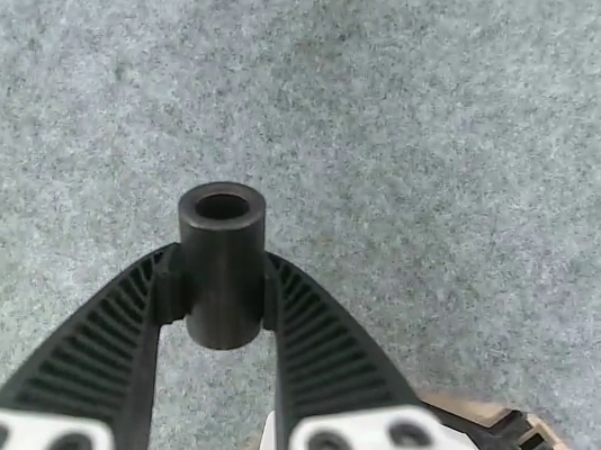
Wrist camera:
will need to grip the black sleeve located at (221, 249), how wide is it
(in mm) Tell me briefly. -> To fit around the black sleeve located at (221, 249), the fingers should spread 19 mm.
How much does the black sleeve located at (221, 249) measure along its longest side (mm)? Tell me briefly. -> A ruler laid along the black sleeve located at (221, 249) would read about 42 mm.
